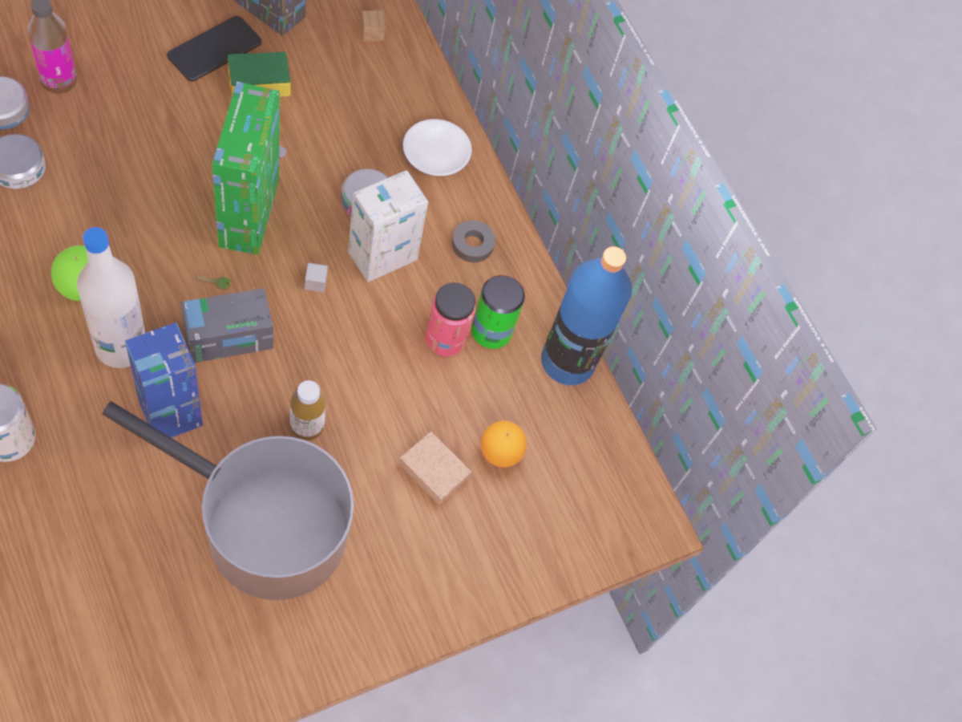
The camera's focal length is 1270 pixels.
### what is distance of the can seen at column 497, row 311 to the camera
(Unit: meters)
1.88 m

### From where this photo was taken, how far away is the jar seen at column 450, row 319, in meters?
1.86 m

### Please report the distance between the lens and the box seen at column 228, row 325. (Unit: meters)
1.85 m

### Farther one, the phone seen at column 213, row 48 or the spot at column 711, row 666?
the spot at column 711, row 666

### Which is further into the scene, the spot at column 264, row 304 or the spot at column 377, row 16?
the spot at column 377, row 16

### The spot at column 239, row 46 — depth, in meters?
2.17 m

